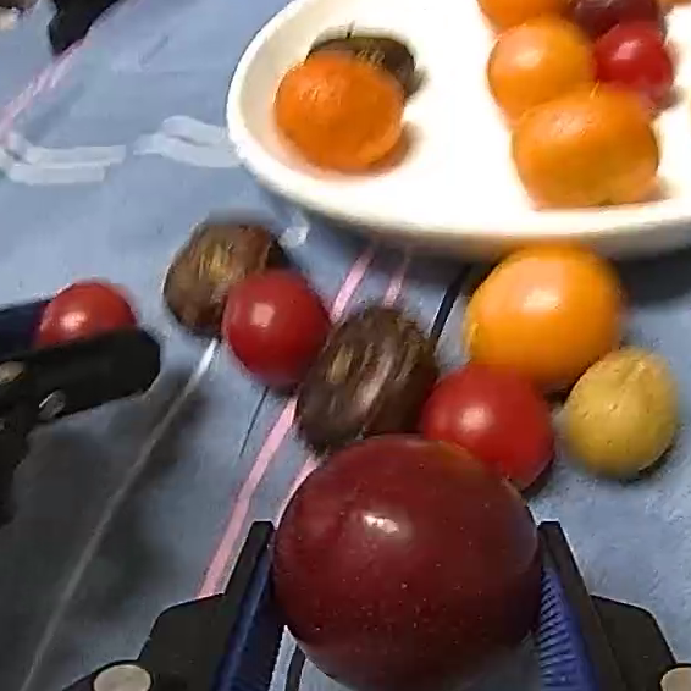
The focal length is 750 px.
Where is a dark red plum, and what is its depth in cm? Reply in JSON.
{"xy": [405, 581], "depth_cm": 9.6}
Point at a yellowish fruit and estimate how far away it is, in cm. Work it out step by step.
Pixel: (619, 410)
Opposite edges: (582, 470), (664, 360)
Size in pixels = √((664 − 582)² + (470 − 360)²) = 137 px
True size ≈ 3.0 cm
Depth = focal length × true size ÷ size in pixels = 750 × 3.0 ÷ 137 = 16.4 cm
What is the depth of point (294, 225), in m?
0.258
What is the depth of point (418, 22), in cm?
32.8
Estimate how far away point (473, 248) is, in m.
0.192
